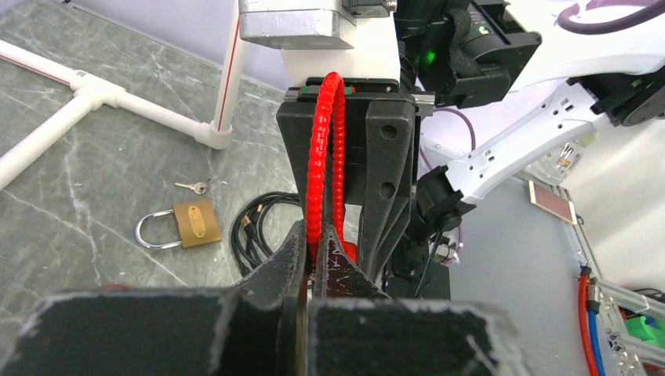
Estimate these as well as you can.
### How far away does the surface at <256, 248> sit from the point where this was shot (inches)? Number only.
19.0

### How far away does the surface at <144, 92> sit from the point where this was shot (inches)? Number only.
22.3

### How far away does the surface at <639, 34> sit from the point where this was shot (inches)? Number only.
11.6

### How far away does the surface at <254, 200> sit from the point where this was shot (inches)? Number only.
20.3

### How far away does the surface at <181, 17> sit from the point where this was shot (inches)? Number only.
26.0

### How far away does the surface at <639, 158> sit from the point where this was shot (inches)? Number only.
40.9

